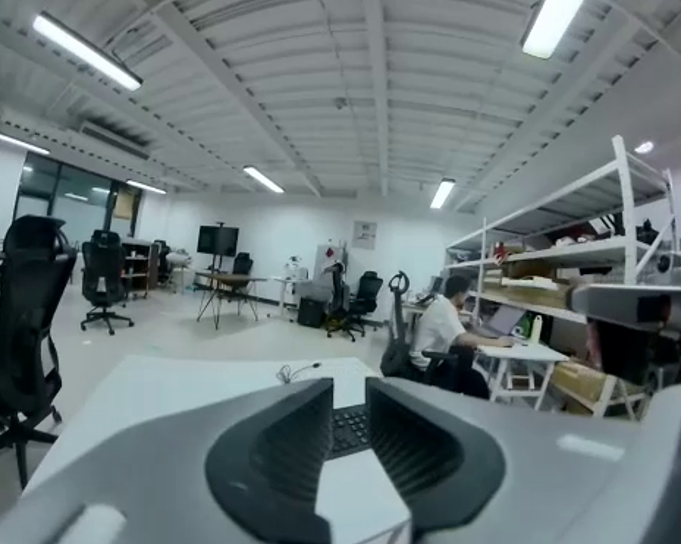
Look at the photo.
Operator: In the actual world, the point at (x=398, y=175) is how far from the point at (x=416, y=361)? Use a full sentence.
Robot: The actual distance between the point at (x=398, y=175) and the point at (x=416, y=361) is close to 3.23 m.
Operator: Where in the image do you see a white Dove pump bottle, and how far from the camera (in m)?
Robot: I can't find the white Dove pump bottle in this picture.
Operator: What is the distance between the camera and the keyboard? Use a full sentence.
Robot: From the viewpoint of this photo, the keyboard is 0.42 m away.
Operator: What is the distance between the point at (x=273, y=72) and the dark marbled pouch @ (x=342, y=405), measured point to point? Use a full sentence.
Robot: I'd need a view that shows the dark marbled pouch, and this one doesn't.
Operator: Give a pixel on any tabletop, and its distance along the optical axis in m.
Robot: (x=169, y=392), 0.42 m
Operator: Along the viewing direction, how far away is the point at (x=278, y=263)? Use a full sentence.
Robot: The camera's distance to the point at (x=278, y=263) comes out to 4.78 m.
